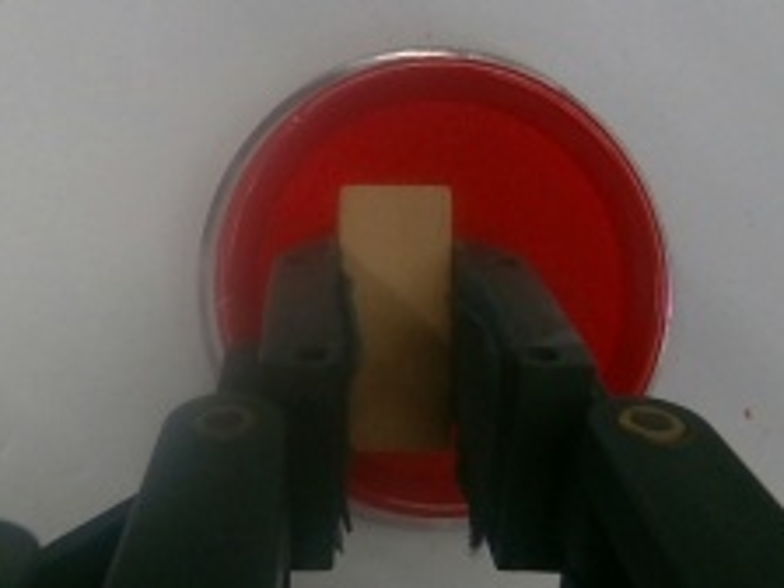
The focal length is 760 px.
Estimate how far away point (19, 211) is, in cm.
13.2
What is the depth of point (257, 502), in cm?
6.3
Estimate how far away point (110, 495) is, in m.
0.13
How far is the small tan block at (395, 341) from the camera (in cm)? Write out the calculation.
Actual size ≈ 3.4 cm
Edge pixels: (395, 187), (395, 453)
Size in the image = 453 − 187 = 266 px
Distance from the camera = focal length × actual size / size in the image = 760 × 3.4 / 266 = 9.7 cm
